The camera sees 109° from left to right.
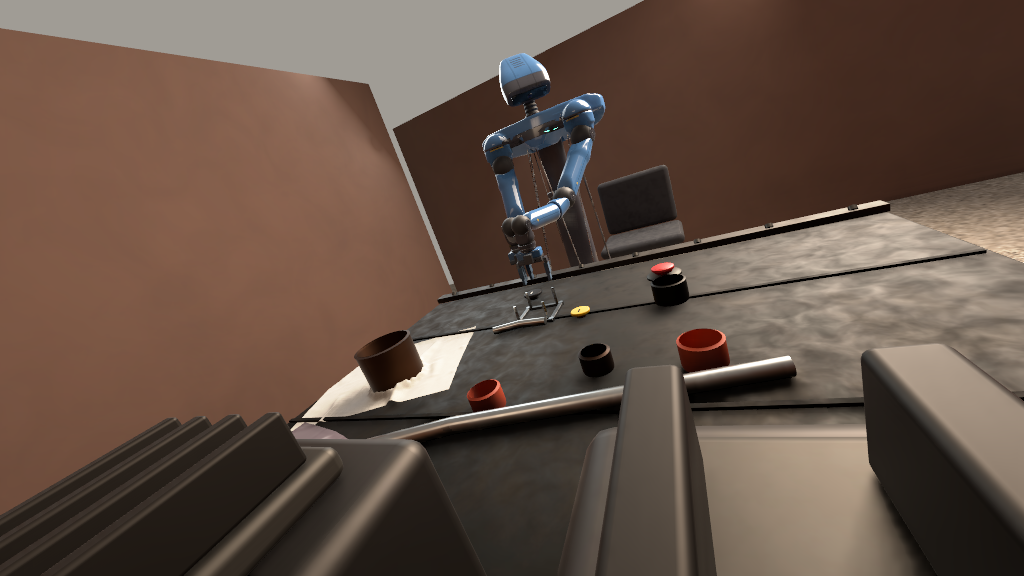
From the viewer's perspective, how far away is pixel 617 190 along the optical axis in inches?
118.41

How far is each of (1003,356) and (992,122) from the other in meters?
3.990

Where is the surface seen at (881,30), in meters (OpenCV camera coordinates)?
(2.850, -1.986, 2.814)

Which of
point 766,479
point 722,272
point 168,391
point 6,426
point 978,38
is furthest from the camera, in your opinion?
point 978,38

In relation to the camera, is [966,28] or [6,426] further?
[966,28]

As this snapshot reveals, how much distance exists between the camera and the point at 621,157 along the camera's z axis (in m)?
3.797

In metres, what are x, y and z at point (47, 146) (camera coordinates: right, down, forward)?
(-2.208, -0.673, 1.734)

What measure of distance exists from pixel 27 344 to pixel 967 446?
8.754ft

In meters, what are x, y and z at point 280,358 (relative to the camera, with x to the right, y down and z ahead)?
(-1.585, 0.483, 2.497)

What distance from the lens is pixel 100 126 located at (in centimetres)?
191.0

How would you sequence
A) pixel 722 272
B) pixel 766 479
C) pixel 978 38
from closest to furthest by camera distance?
pixel 766 479 → pixel 722 272 → pixel 978 38

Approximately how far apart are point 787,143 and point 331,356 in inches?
169.56

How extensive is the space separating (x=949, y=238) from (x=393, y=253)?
355.7cm

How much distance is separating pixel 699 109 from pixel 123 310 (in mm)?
4417

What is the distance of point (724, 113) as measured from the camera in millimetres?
3353

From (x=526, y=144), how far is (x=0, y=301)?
2407 mm

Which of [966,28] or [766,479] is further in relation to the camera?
[966,28]

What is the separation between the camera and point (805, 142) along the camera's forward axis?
3225mm

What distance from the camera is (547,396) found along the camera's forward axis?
0.786 m

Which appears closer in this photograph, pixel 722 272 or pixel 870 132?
pixel 722 272

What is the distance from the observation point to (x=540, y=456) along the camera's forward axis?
62.7 cm

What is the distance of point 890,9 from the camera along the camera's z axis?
275.7cm

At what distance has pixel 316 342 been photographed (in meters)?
2.748
